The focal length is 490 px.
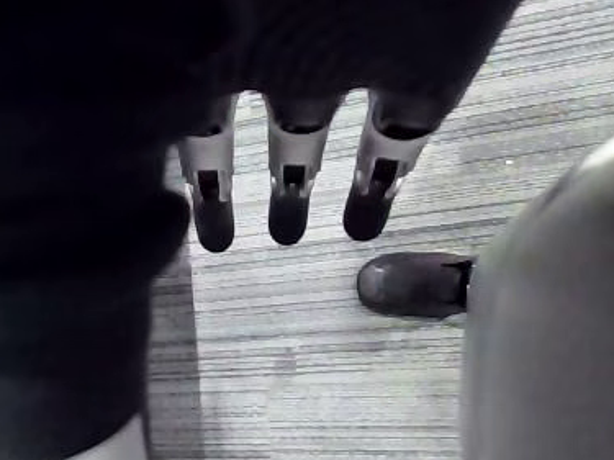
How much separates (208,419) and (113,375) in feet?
1.83

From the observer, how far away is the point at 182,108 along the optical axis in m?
0.06

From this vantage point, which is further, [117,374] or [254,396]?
[254,396]

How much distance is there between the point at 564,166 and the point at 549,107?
0.197 feet

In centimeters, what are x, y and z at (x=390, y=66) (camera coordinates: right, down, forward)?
(1.4, -2.7, 9.1)

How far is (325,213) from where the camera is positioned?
0.56 metres

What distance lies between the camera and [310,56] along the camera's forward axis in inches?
3.34

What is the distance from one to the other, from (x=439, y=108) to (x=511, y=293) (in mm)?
87

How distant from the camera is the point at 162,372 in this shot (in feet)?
1.93

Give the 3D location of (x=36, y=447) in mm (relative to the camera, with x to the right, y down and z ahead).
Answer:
(-33, 26, 54)

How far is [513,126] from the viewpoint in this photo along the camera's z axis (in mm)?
541

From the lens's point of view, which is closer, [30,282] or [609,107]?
[30,282]

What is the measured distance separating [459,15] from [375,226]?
10.9cm

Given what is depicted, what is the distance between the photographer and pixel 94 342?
0.06m

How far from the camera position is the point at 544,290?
154mm

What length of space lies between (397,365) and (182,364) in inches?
10.13

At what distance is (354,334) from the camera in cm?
54.4

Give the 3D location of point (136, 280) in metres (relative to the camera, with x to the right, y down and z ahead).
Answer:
(-0.022, 0.006, 0.061)

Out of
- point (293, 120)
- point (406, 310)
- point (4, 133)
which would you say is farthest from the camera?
point (406, 310)

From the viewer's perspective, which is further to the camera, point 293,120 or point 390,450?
point 390,450

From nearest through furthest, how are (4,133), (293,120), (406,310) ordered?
1. (4,133)
2. (293,120)
3. (406,310)

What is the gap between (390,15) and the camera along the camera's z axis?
0.262ft

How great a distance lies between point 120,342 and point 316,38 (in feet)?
0.18
